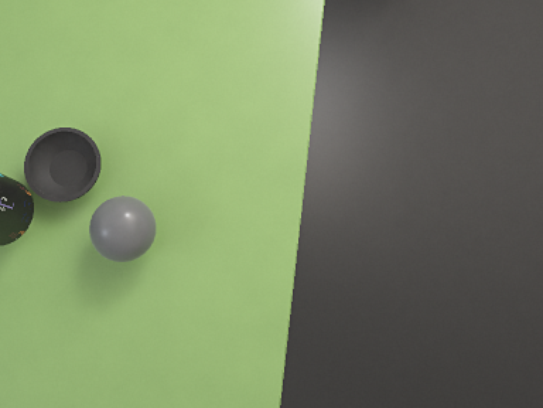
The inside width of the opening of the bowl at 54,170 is 7.3 centimetres.
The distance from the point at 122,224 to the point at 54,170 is 13.0 centimetres.
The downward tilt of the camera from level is 80 deg.
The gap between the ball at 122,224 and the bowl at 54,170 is 2.7 centimetres.
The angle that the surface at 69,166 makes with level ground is 0 deg.
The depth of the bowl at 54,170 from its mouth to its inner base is 2.0 centimetres.
